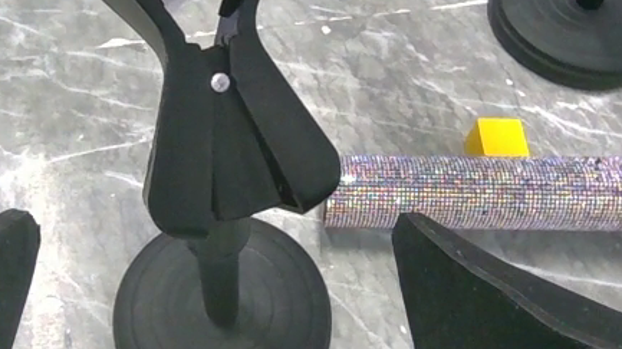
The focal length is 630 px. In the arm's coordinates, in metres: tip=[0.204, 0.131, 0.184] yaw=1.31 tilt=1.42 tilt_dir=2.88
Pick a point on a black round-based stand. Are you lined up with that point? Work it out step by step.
Black round-based stand: at (220, 310)
Where the gripper would land if it went straight down: (209, 229)
Offset right in the image ≈ -0.004 m
Offset up in the image ≈ 0.028 m (measured parallel to the ground, though from here the point appears below the landing spot)
Image right, in the arm's axes = (cos(yaw), sin(yaw)) = (cos(1.31), sin(1.31)) = (0.258, 0.966)
Image up, in the arm's axes = (-sin(yaw), cos(yaw)) = (-0.966, 0.258)
Move = offset right × image right + offset up × image up = -0.004 × (0.258, 0.966) + 0.028 × (-0.966, 0.258) = (-0.028, 0.003) m
Goal = tip + move = (0.204, 0.131) + (-0.028, 0.003) = (0.176, 0.134) m
Distance to move = √((-0.028)² + 0.003²) = 0.028 m
Lined up (within 0.02 m)? 0.028 ≥ 0.02, so no
